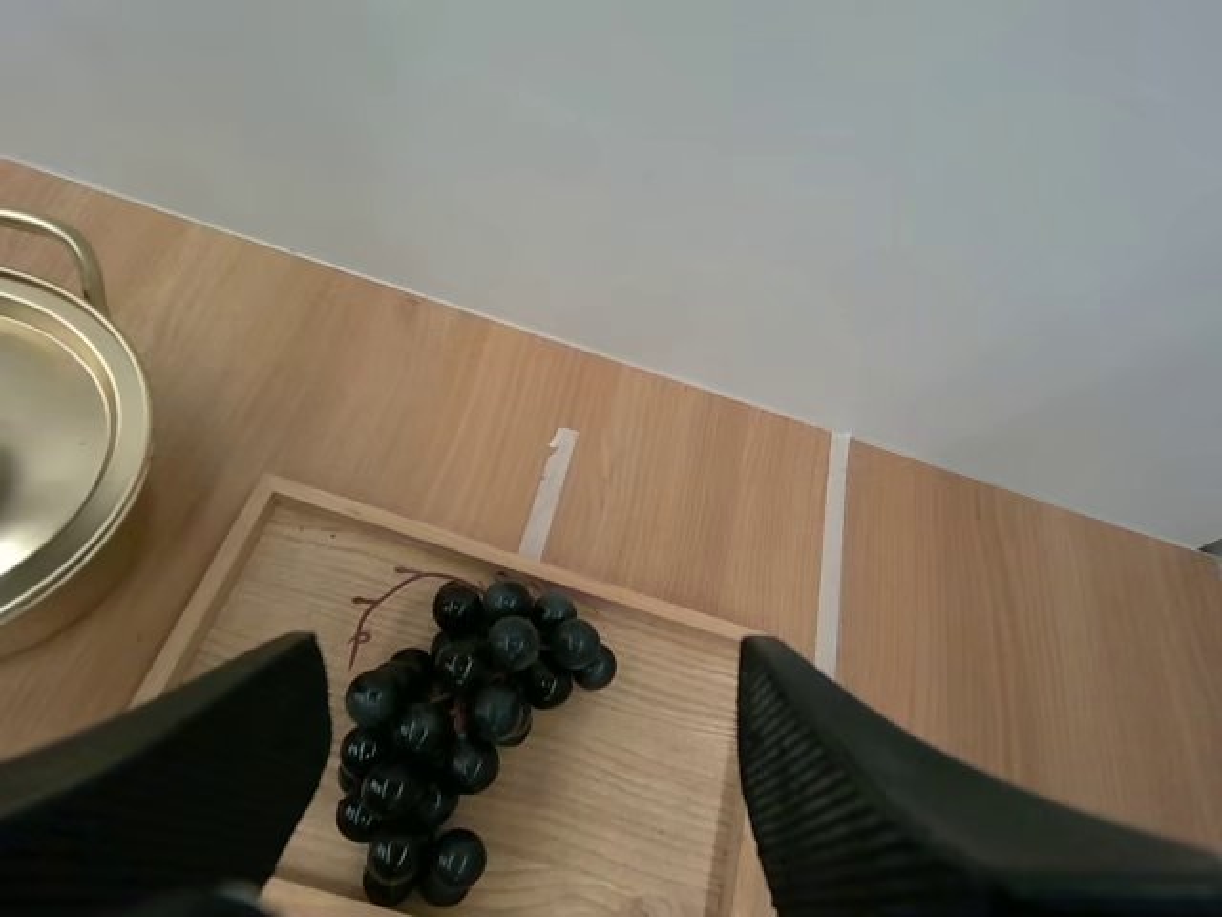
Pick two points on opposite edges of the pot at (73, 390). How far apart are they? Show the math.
Real span ≈ 16.4 cm
Edge pixels: (75, 230), (75, 618)
Apparent span = 618 - 230 = 388 px
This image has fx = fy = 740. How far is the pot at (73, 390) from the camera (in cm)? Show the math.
Depth = focal length × real span / apparent span = 740 × 16.4 / 388 = 31.3 cm
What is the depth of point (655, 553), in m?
0.399
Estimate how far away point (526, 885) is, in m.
0.303
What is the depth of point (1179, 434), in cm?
40.4
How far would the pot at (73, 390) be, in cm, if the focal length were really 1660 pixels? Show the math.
Depth = focal length × real span / apparent span = 1660 × 16.4 / 388 = 70.2 cm
